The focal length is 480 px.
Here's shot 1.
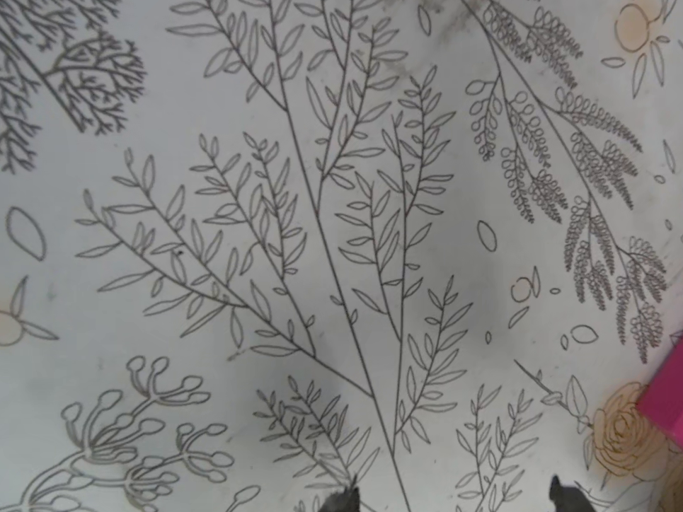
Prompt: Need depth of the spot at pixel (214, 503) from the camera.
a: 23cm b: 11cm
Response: b

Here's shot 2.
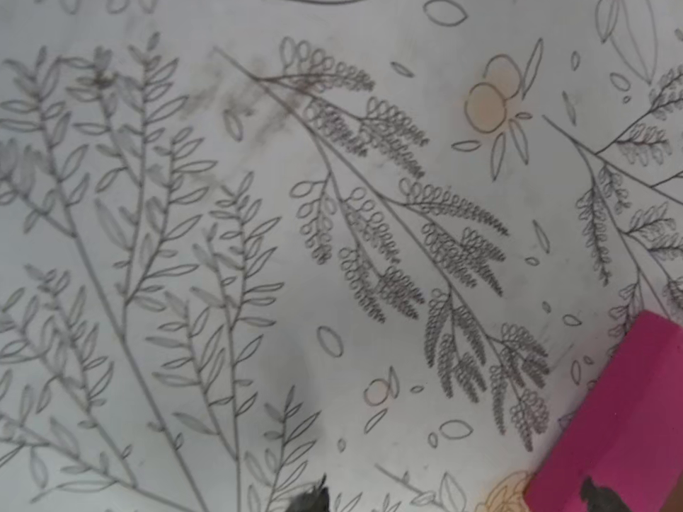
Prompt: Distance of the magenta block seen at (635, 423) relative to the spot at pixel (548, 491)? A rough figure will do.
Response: 3cm

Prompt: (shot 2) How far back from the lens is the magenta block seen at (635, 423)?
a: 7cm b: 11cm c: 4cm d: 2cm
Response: b

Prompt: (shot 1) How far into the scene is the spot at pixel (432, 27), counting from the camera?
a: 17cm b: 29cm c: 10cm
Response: c

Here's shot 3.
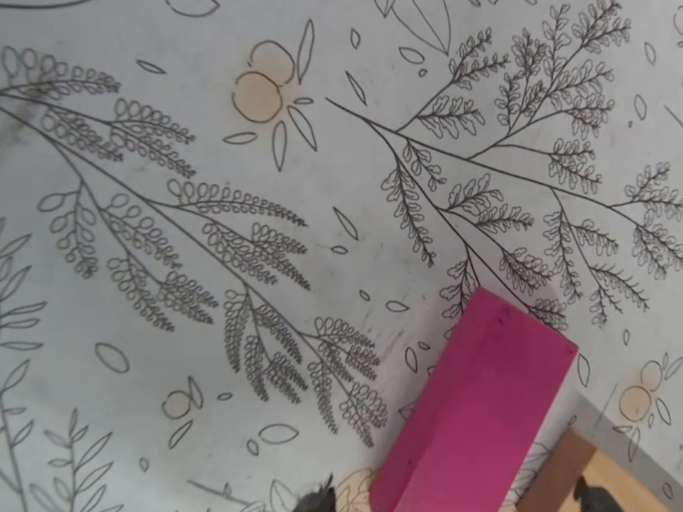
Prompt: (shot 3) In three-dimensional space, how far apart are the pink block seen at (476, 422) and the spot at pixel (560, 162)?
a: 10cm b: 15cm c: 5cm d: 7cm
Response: d

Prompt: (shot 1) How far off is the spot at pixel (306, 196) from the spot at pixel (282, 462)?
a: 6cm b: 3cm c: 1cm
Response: a

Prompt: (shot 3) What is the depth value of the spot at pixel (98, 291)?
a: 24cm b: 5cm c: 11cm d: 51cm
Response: c

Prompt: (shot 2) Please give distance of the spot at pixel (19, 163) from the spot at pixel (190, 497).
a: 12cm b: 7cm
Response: b

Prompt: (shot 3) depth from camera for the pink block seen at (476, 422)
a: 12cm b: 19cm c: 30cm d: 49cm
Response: a

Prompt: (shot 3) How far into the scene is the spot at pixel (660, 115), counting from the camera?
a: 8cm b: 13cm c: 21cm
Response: b

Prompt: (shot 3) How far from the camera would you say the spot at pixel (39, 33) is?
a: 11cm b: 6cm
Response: a

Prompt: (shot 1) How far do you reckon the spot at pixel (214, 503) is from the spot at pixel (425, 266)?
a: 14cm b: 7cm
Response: b

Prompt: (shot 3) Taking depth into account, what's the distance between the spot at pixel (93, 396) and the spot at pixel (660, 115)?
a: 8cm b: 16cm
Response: b

